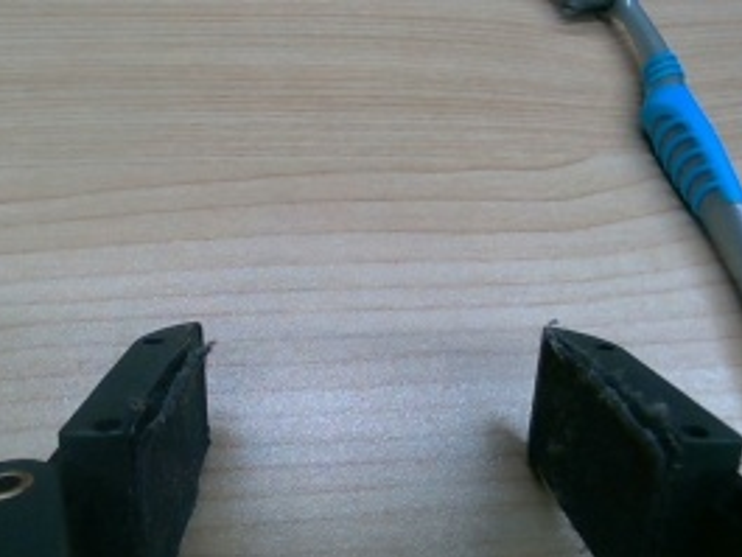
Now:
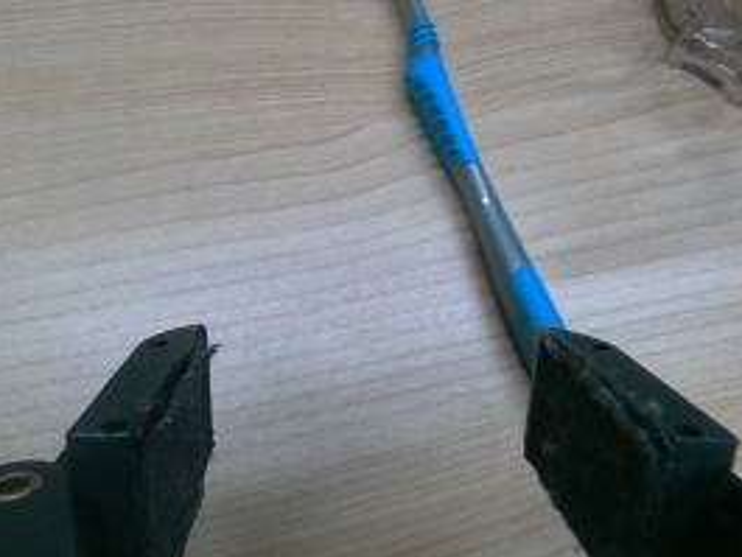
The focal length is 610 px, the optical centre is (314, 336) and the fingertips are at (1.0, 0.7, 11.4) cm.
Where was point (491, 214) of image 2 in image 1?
out of view
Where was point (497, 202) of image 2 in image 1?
out of view
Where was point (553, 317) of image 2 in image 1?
out of view
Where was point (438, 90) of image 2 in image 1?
[692, 121]
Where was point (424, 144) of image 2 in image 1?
[661, 183]
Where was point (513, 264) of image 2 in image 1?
out of view
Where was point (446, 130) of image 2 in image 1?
[704, 164]
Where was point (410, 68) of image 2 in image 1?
[647, 101]
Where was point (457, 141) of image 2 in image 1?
[720, 176]
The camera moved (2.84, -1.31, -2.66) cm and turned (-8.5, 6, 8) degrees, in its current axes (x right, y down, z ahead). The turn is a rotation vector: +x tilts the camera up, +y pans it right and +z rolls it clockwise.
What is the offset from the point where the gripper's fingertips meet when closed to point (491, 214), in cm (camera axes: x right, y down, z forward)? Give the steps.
Match in image 1: out of view, so can't triangulate
Depth ≈ 14.8 cm
Right of the camera = (x − centre x) × depth / focal length = (491 − 314) × 14.8 / 610 = 4.3 cm
Down from the camera = (y − centre y) × depth / focal length = (214 − 336) × 14.8 / 610 = -3.0 cm
Offset = (right, down, depth) − fingertips = (4.3, -3.0, 14.8) − (1.0, 0.7, 11.4) = (3.3, -3.7, 3.4) cm
Is that point where the fingertips would close? no
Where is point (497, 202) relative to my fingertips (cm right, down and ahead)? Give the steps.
Match in image 1: out of view, so can't triangulate
Depth ≈ 14.9 cm
Right of the camera = (x − centre x) × depth / focal length = (497 − 314) × 14.9 / 610 = 4.5 cm
Down from the camera = (y − centre y) × depth / focal length = (202 − 336) × 14.9 / 610 = -3.3 cm
Offset = (right, down, depth) − fingertips = (4.5, -3.3, 14.9) − (1.0, 0.7, 11.4) = (3.5, -4.0, 3.5) cm
Is that point where the fingertips would close? no
